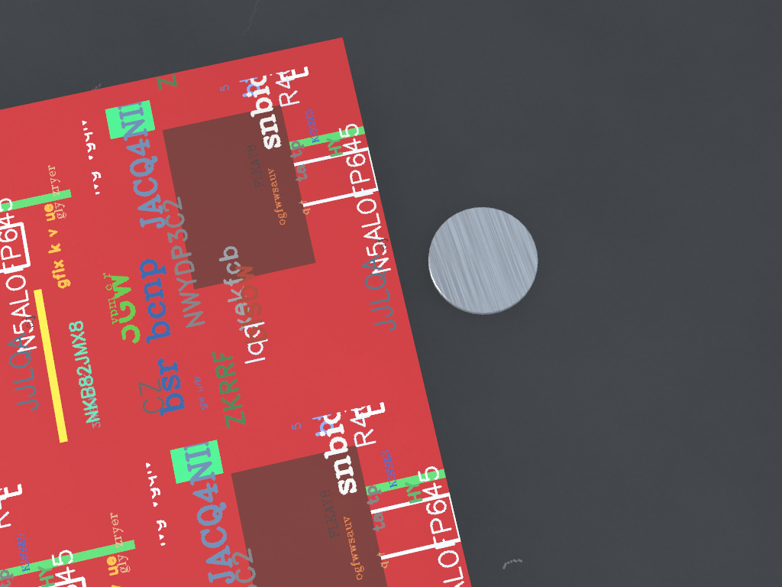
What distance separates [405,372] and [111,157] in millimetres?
83

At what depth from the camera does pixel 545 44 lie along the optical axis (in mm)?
331

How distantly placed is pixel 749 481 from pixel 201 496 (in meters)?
0.12

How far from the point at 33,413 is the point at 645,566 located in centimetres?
14.0

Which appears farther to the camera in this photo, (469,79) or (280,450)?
(469,79)

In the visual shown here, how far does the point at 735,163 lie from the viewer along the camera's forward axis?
32.4 centimetres

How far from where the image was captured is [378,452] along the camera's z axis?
291 mm

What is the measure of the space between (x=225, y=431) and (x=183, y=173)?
5.9cm

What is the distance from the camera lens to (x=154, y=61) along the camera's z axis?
1.082 feet

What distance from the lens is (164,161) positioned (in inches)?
12.01

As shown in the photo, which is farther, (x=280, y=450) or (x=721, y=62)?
(x=721, y=62)

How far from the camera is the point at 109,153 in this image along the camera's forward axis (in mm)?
306

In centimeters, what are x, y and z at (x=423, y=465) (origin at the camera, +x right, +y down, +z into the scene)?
(0.7, 3.7, 29.0)

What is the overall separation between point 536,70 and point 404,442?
100 millimetres

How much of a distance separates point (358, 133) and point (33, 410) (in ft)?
0.31

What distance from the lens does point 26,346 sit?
0.30 meters

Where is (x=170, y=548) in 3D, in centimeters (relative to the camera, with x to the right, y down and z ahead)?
(-4.7, 5.4, 28.6)

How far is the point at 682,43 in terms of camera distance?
331 millimetres

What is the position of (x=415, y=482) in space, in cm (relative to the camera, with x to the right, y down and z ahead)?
(0.5, 4.1, 28.9)

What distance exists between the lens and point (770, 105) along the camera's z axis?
327 millimetres

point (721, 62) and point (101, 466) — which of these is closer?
point (101, 466)
